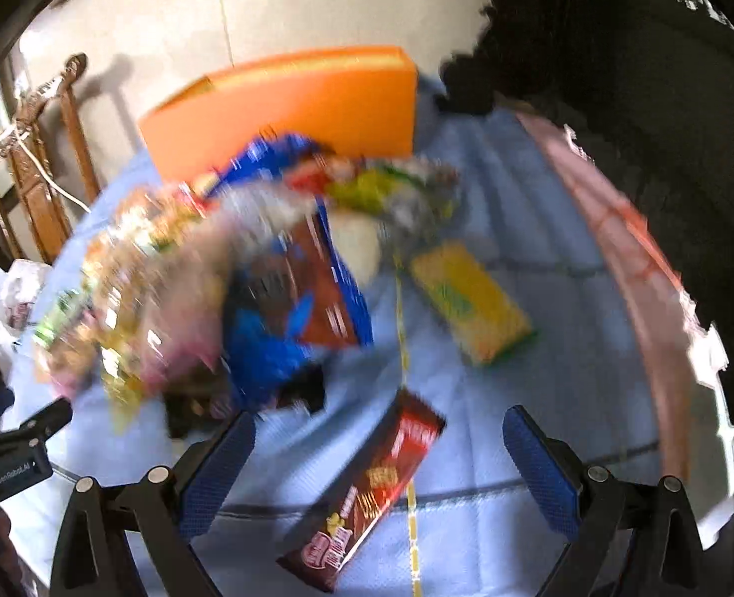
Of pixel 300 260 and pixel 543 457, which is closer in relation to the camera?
pixel 543 457

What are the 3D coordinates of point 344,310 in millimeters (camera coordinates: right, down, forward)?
(-11, 6, 153)

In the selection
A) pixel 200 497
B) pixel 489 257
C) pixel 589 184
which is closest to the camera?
pixel 200 497

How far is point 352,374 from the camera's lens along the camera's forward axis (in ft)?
0.618

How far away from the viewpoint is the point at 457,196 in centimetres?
29.2

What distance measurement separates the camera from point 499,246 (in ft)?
0.828

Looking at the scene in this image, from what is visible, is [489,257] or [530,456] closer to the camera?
[530,456]

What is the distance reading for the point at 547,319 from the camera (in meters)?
0.209

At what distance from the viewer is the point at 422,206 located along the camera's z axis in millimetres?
254

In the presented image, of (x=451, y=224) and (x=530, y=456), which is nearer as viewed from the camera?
(x=530, y=456)

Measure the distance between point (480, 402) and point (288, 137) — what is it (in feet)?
0.966

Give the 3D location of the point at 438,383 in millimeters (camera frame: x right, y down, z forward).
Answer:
(45, 53, 184)

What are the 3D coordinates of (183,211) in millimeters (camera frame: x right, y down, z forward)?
(-194, -94, 274)

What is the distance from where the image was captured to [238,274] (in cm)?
17.0

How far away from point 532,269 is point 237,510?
11.15 inches

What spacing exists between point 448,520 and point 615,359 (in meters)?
0.180

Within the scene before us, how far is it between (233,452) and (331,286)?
95 millimetres

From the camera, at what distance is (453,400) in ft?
0.584

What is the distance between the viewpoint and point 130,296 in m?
0.149

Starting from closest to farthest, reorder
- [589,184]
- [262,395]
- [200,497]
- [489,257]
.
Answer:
[200,497]
[262,395]
[489,257]
[589,184]

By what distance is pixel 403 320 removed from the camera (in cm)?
21.0

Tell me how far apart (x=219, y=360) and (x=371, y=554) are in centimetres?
13.5

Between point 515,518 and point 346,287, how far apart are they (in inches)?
6.63
